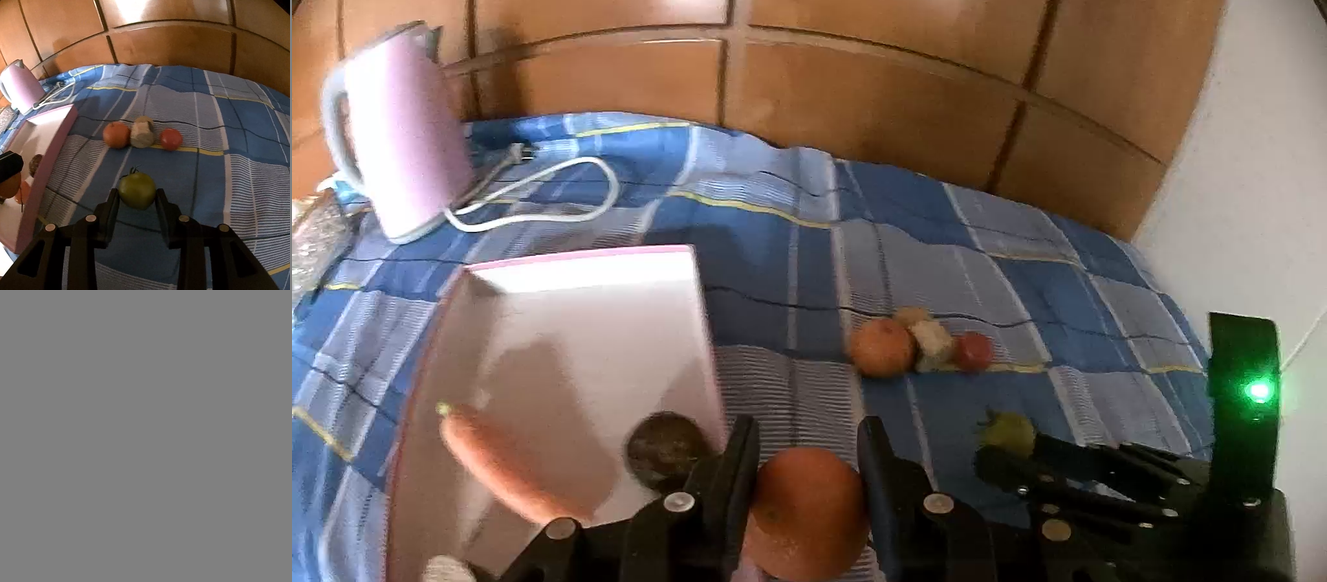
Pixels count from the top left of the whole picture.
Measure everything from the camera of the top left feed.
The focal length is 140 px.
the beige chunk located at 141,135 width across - 3 cm
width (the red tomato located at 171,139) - 3 cm
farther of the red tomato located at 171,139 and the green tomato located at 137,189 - the red tomato
